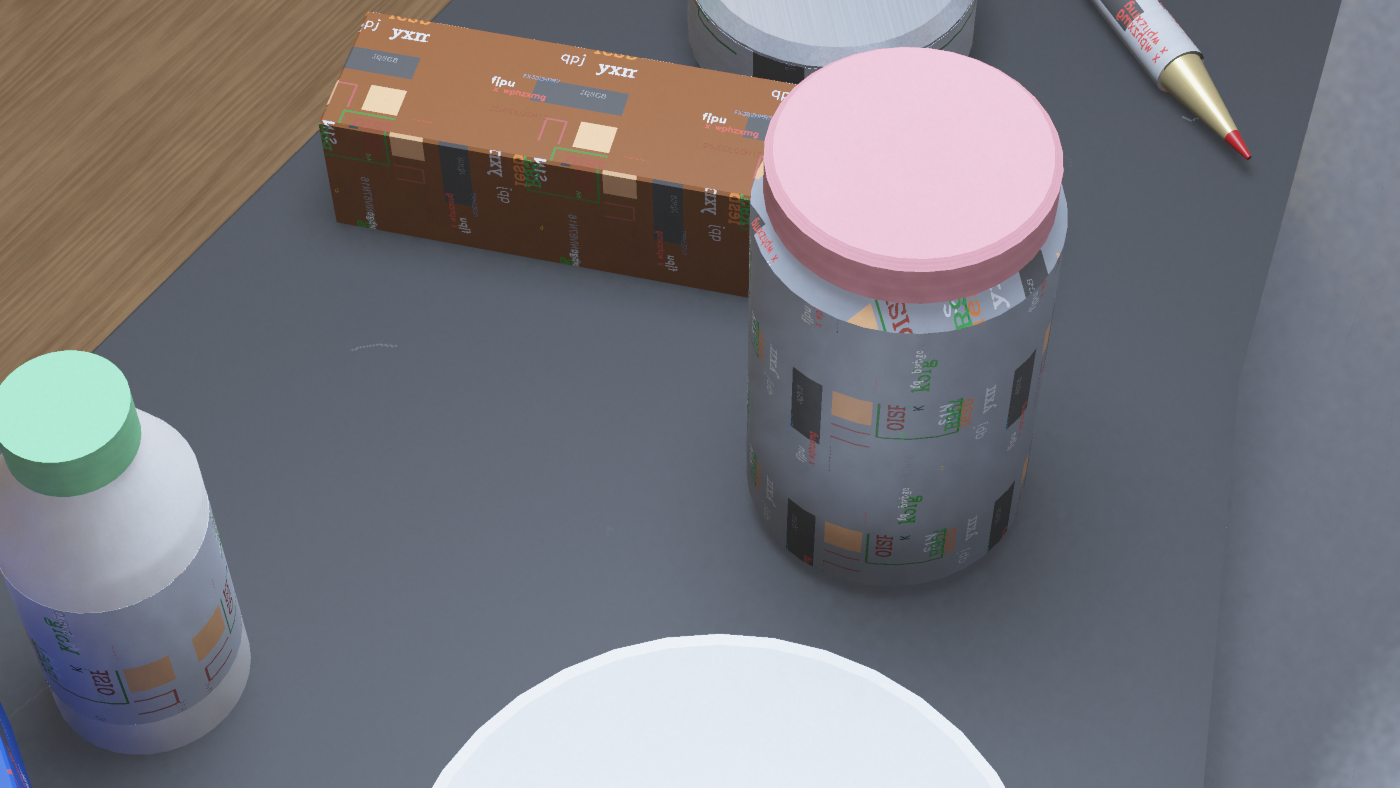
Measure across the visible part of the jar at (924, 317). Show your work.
Real size: about 7.0 cm
Opposite edges: (748, 312), (1051, 321)
Size in pixels = sqrt((1051 - 748)^2 + (321 - 312)^2) = 303 px
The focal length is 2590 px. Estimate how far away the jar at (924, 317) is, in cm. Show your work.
Distance = focal length * real size / size in pixels = 2590 * 7.0 / 303 = 59.8 cm
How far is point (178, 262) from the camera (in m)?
1.596
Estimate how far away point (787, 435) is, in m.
0.622
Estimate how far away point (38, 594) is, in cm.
57.9
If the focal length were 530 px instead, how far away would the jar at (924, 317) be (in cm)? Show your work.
Distance = focal length * real size / size in pixels = 530 * 7.0 / 303 = 12.2 cm
